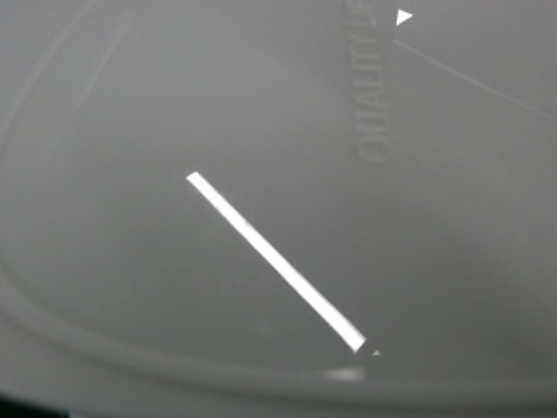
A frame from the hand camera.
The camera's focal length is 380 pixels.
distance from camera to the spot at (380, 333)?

13.9 centimetres.

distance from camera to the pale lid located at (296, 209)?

17.1 centimetres.

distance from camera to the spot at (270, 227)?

16.8 centimetres.

